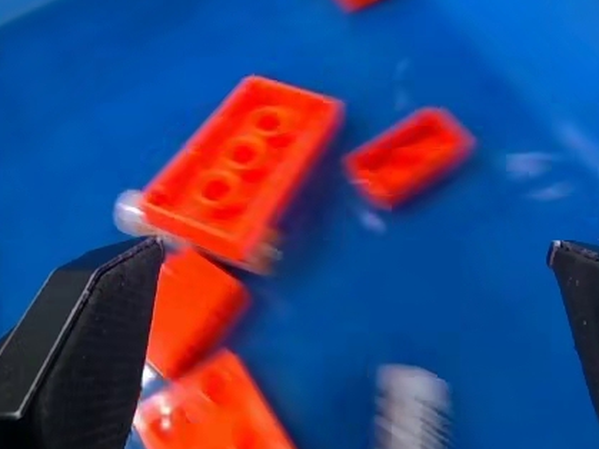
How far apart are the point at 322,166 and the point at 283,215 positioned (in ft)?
0.064

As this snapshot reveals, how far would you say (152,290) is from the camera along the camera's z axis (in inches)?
3.80

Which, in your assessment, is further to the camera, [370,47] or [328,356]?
[370,47]

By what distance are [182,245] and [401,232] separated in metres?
0.061

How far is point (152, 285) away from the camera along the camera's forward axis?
0.317ft

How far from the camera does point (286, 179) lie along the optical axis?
158 millimetres

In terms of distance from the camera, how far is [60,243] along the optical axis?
0.552ft

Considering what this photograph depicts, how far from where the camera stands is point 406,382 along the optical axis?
13.3 centimetres

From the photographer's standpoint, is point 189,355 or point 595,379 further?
point 189,355

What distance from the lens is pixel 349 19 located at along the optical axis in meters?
0.194

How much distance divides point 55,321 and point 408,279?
0.341 ft

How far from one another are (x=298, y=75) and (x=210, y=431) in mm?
114

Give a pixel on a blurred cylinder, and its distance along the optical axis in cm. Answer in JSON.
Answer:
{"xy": [412, 448], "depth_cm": 12.5}

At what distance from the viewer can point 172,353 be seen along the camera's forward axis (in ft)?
0.452

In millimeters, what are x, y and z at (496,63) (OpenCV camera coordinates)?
(61, -50, 177)

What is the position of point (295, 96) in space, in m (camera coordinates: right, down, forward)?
(-0.001, -0.039, 0.171)

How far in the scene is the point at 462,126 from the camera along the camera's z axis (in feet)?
0.561

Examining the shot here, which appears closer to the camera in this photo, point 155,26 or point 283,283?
point 283,283
